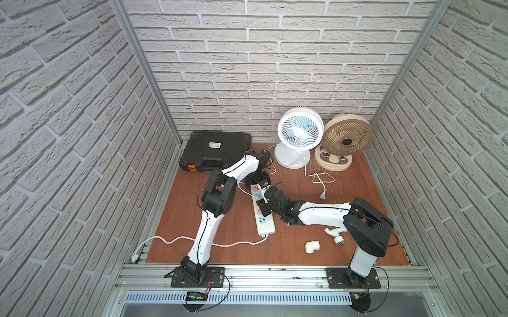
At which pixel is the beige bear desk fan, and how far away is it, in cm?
(345, 135), 91.8 cm
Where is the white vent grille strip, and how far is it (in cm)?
(214, 298), 71.8 cm
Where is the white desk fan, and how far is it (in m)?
(300, 129), 0.904 m
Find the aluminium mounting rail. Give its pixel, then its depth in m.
(252, 278), 0.777 m
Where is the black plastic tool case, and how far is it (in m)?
(204, 151), 1.099 m
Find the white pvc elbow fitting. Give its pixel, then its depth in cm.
(311, 246), 80.8 cm
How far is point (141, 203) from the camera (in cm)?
88.8
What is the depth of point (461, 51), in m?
0.642
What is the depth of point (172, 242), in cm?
82.4
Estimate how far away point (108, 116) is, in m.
0.677
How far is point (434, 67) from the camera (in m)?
0.747
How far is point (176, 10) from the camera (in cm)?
73.0
